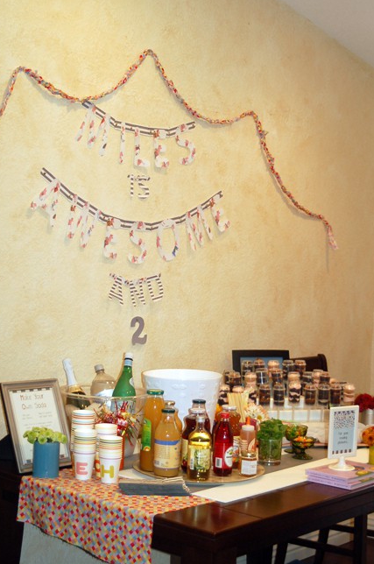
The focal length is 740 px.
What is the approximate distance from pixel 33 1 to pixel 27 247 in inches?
30.7

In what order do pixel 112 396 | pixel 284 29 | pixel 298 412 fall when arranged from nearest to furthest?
pixel 112 396 → pixel 298 412 → pixel 284 29

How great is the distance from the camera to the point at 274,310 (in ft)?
11.4

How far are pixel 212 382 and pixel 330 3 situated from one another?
2.14 meters

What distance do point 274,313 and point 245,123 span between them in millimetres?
895

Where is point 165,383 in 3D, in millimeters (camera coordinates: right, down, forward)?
(-63, 303, 2202)

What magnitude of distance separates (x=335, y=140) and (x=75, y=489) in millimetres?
2641

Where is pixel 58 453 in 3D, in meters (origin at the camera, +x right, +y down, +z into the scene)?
(-0.35, 0.47, 2.00)

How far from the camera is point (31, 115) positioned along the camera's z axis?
2354mm

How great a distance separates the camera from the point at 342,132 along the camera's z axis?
157 inches

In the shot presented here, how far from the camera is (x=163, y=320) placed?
286cm

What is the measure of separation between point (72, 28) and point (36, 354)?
1.09 meters

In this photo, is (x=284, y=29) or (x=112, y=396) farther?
(x=284, y=29)

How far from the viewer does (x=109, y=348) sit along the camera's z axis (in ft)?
8.62

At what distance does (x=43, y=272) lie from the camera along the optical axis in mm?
2397

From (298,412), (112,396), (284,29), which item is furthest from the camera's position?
(284,29)

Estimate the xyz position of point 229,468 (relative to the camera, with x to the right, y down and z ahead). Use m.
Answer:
(0.12, 0.52, 2.05)

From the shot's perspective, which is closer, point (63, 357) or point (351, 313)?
point (63, 357)

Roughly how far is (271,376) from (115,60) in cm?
130

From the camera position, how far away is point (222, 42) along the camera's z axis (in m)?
3.13

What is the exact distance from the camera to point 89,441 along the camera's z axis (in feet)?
6.55

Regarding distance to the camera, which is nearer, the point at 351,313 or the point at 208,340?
the point at 208,340

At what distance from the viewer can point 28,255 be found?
2.35m
